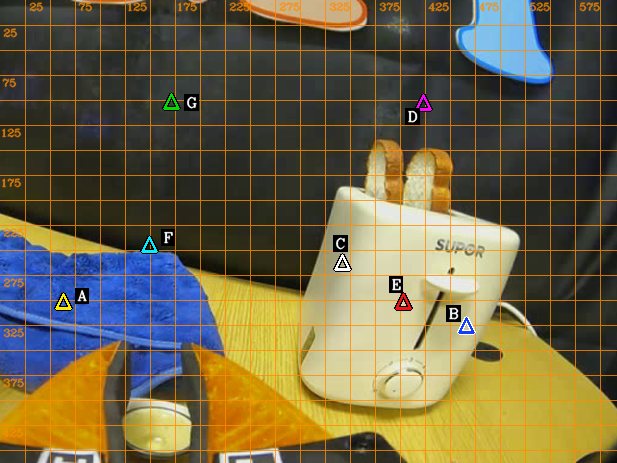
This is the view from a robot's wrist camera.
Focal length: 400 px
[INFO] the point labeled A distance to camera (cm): 24.8
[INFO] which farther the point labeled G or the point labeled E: point labeled G
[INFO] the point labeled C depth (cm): 29.0
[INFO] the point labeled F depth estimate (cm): 49.0
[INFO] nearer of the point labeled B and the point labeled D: point labeled B
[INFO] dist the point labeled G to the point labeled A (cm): 29.5
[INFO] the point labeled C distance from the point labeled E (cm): 5.9
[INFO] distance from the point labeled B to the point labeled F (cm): 40.8
